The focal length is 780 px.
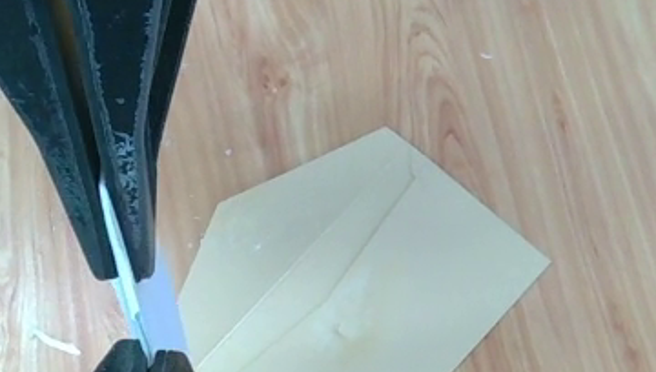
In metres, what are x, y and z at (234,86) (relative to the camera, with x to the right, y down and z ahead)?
(-0.063, -0.064, 0.517)

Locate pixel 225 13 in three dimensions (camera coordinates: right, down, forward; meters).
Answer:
(-0.071, -0.115, 0.535)

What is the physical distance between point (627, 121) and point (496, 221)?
10.5 centimetres

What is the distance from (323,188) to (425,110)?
0.08m

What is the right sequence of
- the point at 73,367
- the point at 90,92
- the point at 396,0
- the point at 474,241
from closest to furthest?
the point at 90,92
the point at 73,367
the point at 474,241
the point at 396,0

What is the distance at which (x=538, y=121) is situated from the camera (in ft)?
1.71

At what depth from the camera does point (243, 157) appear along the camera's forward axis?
1.647 feet

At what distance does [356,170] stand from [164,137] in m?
0.12

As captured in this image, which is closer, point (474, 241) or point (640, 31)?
point (474, 241)

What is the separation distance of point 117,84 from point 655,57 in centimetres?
47.1

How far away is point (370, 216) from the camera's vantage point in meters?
0.49

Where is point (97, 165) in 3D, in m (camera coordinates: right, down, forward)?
(-0.046, -0.004, 0.153)

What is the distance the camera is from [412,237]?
1.609 feet

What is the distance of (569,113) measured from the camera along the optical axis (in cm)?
52.5

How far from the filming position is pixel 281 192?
492 millimetres

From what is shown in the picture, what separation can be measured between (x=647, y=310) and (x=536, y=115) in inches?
5.26

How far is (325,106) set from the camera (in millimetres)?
517

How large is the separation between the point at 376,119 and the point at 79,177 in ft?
1.24

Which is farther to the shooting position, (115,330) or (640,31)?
(640,31)

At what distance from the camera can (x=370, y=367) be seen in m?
0.46

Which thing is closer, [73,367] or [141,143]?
[141,143]

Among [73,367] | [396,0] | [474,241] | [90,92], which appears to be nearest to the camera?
[90,92]

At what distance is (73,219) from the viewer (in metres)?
0.15
